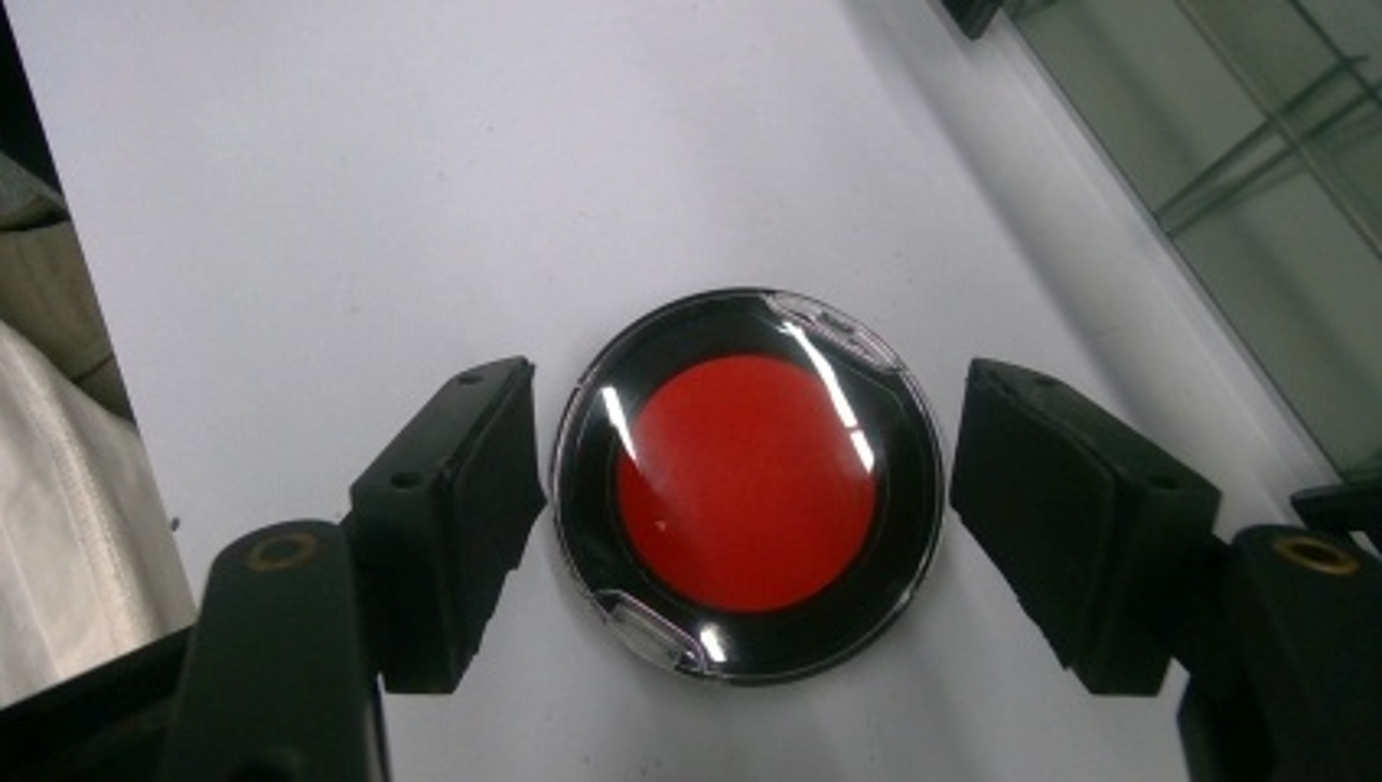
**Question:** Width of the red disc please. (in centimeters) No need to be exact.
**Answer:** 4

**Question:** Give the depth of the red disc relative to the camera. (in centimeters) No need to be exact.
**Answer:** 11

